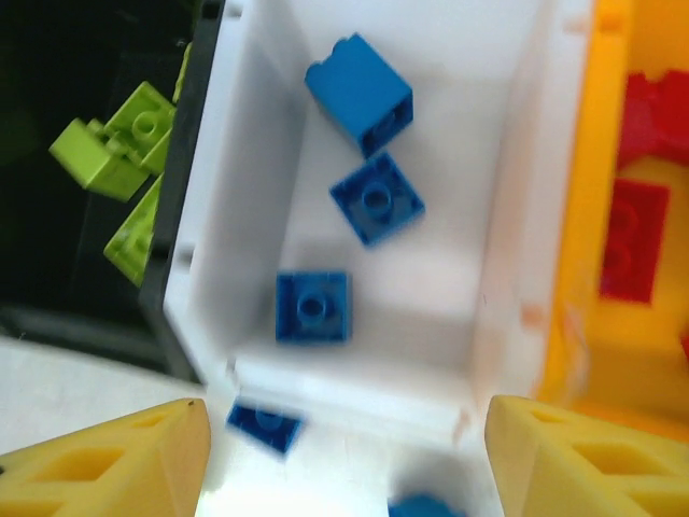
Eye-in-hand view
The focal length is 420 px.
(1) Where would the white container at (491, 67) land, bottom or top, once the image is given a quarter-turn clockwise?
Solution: bottom
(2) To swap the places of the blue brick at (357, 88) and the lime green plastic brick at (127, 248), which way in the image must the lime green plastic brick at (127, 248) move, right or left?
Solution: right
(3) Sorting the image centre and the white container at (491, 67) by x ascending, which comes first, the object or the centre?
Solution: the centre
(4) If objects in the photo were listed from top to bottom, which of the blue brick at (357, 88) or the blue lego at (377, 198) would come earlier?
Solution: the blue brick
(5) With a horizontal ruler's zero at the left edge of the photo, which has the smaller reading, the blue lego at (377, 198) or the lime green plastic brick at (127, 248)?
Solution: the lime green plastic brick
